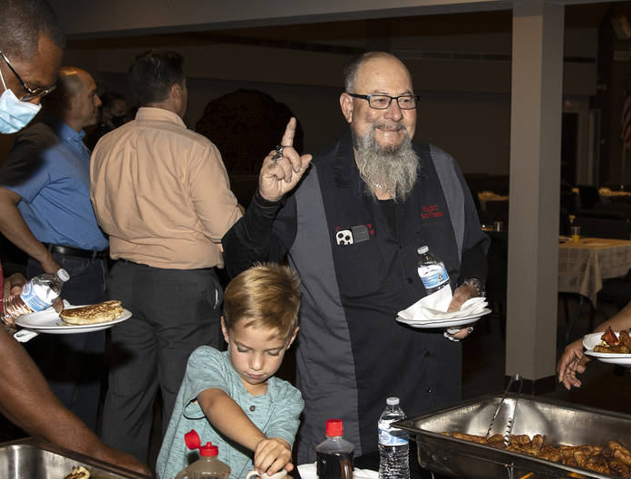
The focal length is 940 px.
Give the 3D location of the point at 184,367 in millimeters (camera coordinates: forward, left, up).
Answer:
(3759, 525, -514)

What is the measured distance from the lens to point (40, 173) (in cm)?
384

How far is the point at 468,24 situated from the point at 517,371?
9160 millimetres

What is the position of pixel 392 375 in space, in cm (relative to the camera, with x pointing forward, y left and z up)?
(248, -20, -36)

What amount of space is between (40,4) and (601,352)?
138 cm

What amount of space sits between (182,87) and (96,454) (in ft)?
8.87

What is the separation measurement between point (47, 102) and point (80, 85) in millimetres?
207

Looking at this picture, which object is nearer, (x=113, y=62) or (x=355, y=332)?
(x=355, y=332)

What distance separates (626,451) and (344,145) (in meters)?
1.23

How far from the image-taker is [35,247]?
372cm

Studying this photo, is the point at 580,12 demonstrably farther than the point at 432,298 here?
Yes

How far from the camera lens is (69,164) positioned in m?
3.90

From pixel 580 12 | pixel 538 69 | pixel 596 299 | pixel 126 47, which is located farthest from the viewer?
pixel 580 12

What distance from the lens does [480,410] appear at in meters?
1.92

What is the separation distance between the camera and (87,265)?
398 centimetres

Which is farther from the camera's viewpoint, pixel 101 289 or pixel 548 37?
pixel 548 37

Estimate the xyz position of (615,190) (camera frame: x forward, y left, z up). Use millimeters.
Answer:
(12626, -4021, 648)

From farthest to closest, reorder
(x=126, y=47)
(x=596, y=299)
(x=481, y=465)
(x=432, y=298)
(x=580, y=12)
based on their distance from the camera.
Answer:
1. (x=580, y=12)
2. (x=126, y=47)
3. (x=596, y=299)
4. (x=432, y=298)
5. (x=481, y=465)

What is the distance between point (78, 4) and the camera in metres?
8.25

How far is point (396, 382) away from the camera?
2.49 metres

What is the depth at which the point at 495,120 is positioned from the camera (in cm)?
1506

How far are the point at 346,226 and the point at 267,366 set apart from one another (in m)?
0.65

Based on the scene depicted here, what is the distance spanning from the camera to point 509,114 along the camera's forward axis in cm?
1565
